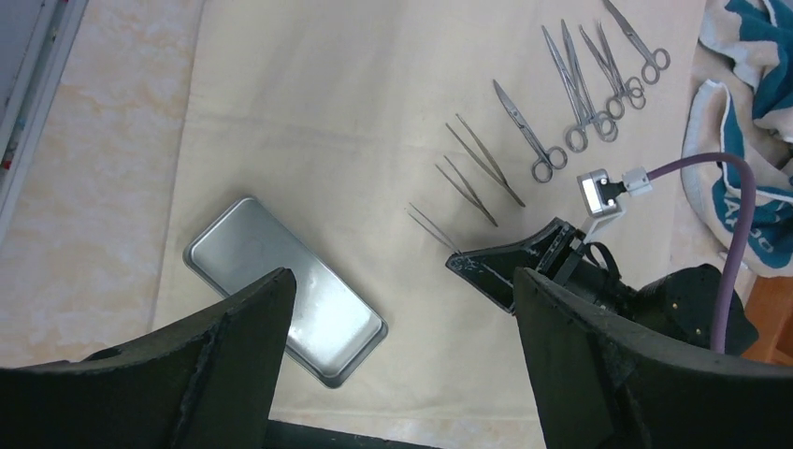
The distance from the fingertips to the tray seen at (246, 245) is 29.8 centimetres.
